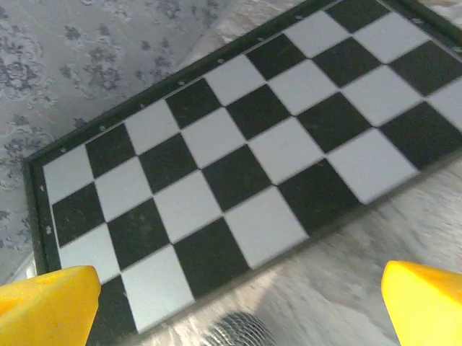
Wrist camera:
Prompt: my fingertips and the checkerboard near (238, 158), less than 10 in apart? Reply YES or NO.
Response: YES

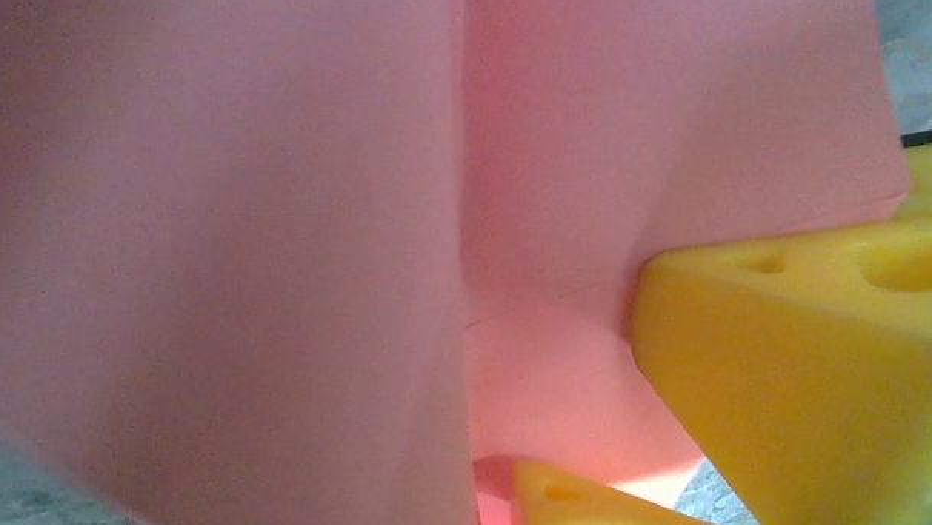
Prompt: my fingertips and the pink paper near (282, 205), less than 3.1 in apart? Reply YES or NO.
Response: YES

